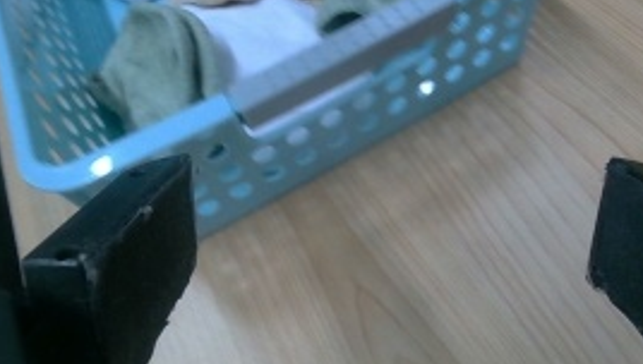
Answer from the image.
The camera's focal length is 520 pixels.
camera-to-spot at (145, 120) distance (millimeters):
238
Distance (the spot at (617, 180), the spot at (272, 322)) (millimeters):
150
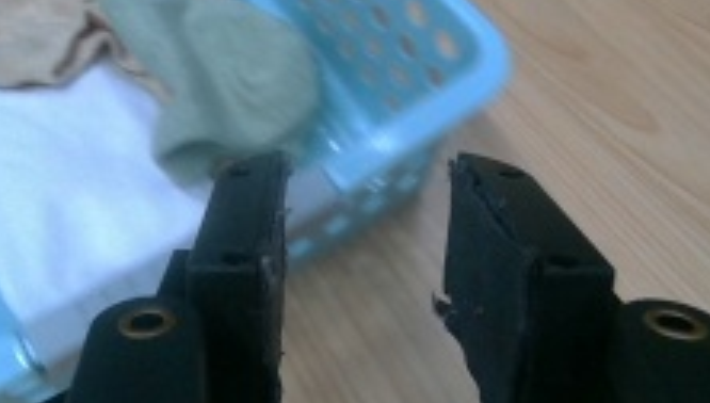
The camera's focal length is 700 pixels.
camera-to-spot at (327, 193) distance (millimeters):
170
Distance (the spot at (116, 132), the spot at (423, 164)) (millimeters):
110
